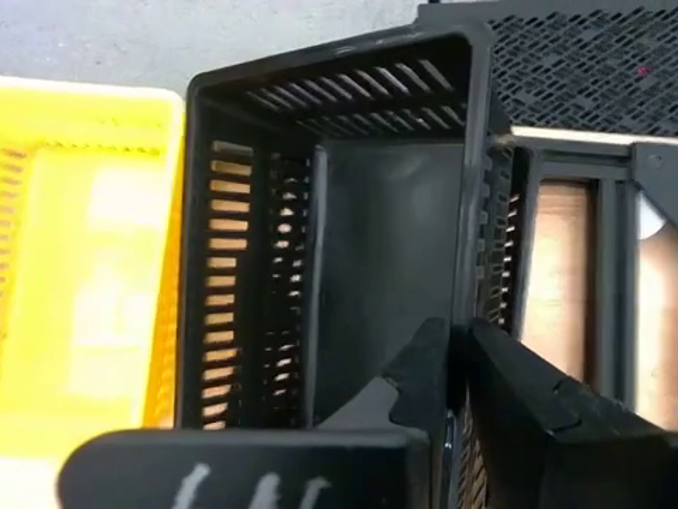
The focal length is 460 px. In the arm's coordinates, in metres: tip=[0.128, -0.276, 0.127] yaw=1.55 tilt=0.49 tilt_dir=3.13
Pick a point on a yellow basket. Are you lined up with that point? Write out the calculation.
Yellow basket: pixel (71, 168)
Going straight down, the gripper lands at: (430, 329)
Error right in the image ≈ -0.185 m
Error up in the image ≈ 0.079 m
Image right, in the arm's axes = (cos(yaw), sin(yaw)) = (cos(1.55), sin(1.55)) = (0.021, 1.000)
Image up, in the arm's axes = (-sin(yaw), cos(yaw)) = (-1.000, 0.021)
Move = error right × image right + error up × image up = -0.185 × (0.021, 1.000) + 0.079 × (-1.000, 0.021) = (-0.083, -0.183) m
Target = tip + move = (0.128, -0.276) + (-0.083, -0.183) = (0.045, -0.459) m
Distance to move = √((-0.083)² + (-0.183)²) = 0.201 m
Lined up (within 0.02 m)? 0.201 ≥ 0.02, so no
